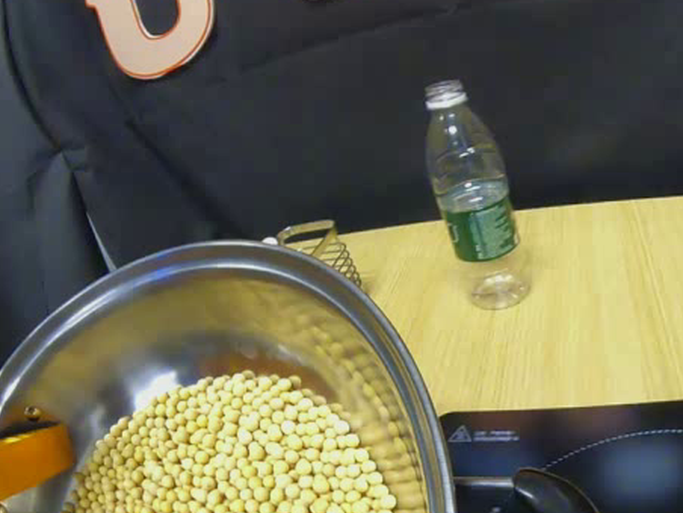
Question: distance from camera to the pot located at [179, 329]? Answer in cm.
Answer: It's roughly 24.8cm from the lens.

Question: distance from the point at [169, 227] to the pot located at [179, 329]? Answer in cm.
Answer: Approximately 71.8cm.

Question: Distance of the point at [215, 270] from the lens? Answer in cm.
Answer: About 22.2cm.

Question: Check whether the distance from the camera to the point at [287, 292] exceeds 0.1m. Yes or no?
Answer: Yes

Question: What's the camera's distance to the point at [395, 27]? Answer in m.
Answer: Its depth is about 0.558m.

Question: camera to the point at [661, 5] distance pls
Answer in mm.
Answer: It's about 394mm away.

